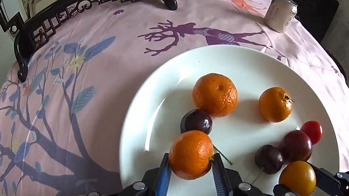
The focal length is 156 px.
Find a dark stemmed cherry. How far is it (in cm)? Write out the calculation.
Position in the image: (197, 122)
Opposite edges: (181, 120), (211, 122)
Span in pixels = √((211 - 181)² + (122 - 120)²) = 30 px
Physical span ≈ 2.8 cm
Depth = focal length × physical span / span in pixels = 156 × 2.8 / 30 = 14.6 cm
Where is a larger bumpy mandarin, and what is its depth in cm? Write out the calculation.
Position in the image: (215, 94)
Opposite edges: (195, 83), (236, 105)
Span in pixels = √((236 - 195)² + (105 - 83)²) = 47 px
Physical span ≈ 4.6 cm
Depth = focal length × physical span / span in pixels = 156 × 4.6 / 47 = 15.3 cm
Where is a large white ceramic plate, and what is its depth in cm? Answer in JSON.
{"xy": [242, 63], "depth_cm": 18.9}
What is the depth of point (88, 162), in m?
0.135
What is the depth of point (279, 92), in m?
0.147
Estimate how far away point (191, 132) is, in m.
0.112
